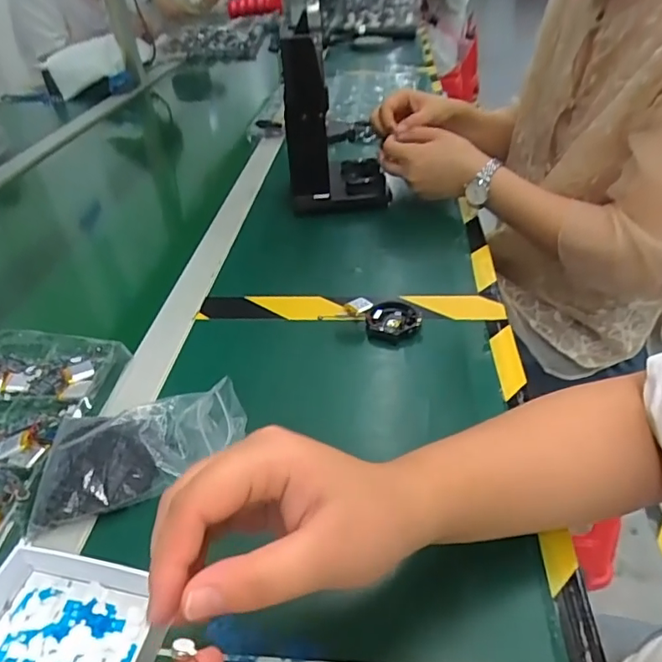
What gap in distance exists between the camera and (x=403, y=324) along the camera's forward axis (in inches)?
19.21

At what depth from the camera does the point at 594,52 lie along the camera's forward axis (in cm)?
61.0

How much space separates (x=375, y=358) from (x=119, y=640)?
0.918 ft

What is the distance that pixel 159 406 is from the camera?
1.232ft

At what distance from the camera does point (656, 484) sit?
1.036 feet

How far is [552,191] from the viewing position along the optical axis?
0.599 meters

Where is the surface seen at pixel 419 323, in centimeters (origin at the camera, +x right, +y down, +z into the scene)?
(8.1, -0.7, 47.9)

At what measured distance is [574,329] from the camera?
0.684 meters

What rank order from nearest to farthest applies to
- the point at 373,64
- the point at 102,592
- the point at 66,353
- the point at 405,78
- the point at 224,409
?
the point at 102,592 < the point at 224,409 < the point at 66,353 < the point at 405,78 < the point at 373,64

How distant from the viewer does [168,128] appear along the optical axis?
5.159ft

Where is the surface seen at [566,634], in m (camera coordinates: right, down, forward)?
(0.124, 0.160, 0.276)

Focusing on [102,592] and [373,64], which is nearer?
[102,592]

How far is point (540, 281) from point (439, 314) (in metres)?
0.269

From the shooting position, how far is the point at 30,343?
1.610 ft

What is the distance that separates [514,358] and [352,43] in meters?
1.374

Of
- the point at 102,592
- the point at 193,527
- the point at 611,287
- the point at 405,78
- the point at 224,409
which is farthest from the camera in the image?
the point at 405,78

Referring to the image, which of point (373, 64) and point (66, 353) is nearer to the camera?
point (66, 353)

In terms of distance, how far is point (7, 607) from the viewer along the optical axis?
0.298 meters

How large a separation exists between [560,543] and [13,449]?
1.243 ft

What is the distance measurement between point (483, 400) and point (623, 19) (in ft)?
1.509

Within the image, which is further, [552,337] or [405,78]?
[405,78]

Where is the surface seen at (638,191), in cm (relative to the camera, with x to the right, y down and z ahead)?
(31.0, -14.0, 52.8)

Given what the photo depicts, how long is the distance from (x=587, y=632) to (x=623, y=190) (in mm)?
448
